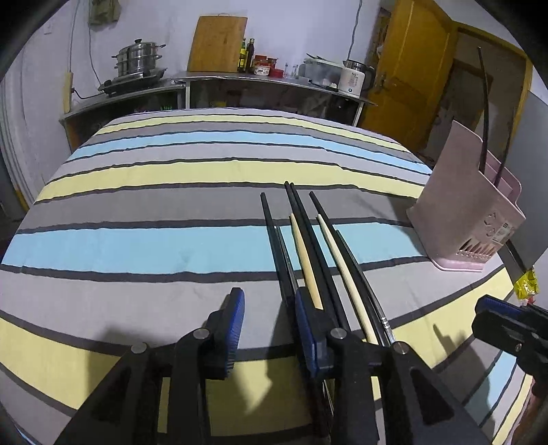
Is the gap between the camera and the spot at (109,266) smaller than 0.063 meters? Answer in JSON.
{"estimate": false}
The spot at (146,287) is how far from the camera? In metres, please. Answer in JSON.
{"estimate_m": 0.120}
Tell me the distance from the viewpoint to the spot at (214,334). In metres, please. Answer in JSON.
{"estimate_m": 0.079}
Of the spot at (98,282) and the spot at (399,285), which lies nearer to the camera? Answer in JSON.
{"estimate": "spot at (98,282)"}
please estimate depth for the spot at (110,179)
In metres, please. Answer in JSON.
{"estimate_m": 0.182}
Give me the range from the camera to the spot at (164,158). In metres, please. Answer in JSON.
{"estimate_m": 0.221}
